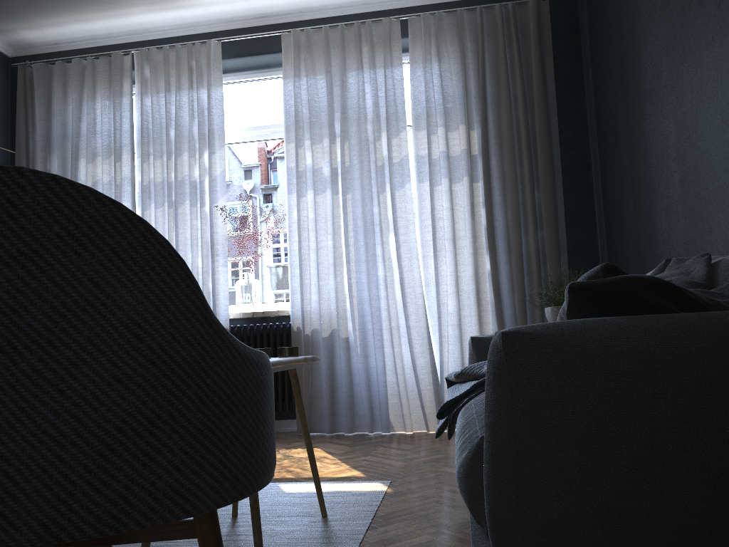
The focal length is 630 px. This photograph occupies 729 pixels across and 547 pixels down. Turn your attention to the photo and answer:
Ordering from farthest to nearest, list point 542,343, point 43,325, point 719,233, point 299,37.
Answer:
point 299,37, point 719,233, point 542,343, point 43,325

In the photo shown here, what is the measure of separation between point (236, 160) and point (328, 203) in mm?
991

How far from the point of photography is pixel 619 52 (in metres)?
3.39

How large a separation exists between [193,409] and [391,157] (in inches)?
138

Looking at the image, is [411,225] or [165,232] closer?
[411,225]

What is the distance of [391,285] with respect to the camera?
409cm

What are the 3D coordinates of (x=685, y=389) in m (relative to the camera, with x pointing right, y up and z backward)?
(0.41, -0.13, -0.80)

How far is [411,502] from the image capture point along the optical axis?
2.28 metres

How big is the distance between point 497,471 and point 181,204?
3890 mm

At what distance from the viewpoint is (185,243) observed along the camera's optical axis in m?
4.40

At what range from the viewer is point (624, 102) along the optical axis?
3357mm

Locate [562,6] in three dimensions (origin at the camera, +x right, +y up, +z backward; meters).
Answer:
(1.36, 1.90, -4.33)

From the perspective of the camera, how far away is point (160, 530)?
38.7 inches

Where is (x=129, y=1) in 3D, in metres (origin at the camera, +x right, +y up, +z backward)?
(-1.62, 1.94, -4.35)

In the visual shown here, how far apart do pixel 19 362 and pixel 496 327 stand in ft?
11.6

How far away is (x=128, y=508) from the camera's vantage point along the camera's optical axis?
80 cm

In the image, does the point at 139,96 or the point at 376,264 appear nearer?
the point at 376,264

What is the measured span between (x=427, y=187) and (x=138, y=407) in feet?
11.6

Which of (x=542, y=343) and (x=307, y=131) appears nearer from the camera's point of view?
(x=542, y=343)

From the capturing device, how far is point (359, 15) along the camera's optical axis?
14.9ft

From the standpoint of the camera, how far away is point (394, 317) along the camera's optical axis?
406 centimetres

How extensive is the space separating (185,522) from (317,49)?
395 centimetres

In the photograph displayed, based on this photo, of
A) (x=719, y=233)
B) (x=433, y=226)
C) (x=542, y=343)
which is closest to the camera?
(x=542, y=343)
